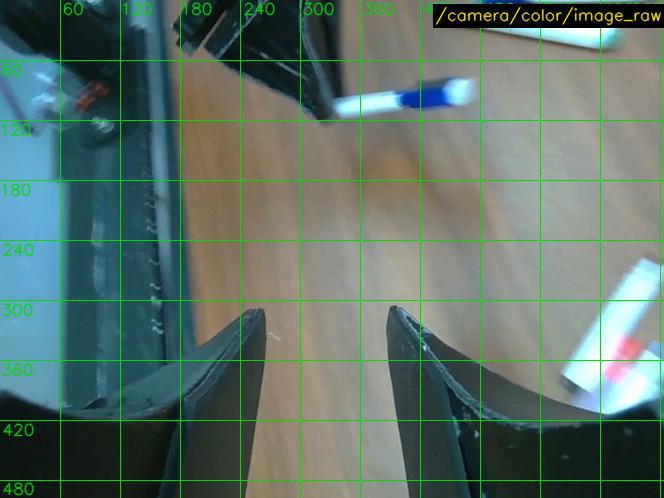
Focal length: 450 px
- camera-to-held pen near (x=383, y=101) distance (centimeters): 24.0
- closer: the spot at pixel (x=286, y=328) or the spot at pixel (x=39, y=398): spot at pixel (x=286, y=328)
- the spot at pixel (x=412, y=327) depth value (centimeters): 12.0
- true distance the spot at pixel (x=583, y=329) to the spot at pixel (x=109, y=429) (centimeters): 26.1
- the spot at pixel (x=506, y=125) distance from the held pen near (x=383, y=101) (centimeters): 10.5
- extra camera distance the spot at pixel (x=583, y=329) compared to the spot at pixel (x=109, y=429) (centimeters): 20.1
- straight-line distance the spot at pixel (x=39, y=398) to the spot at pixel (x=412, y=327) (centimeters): 42.3
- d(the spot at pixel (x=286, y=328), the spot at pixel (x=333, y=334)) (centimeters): 3.7
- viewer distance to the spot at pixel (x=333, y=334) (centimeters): 30.7
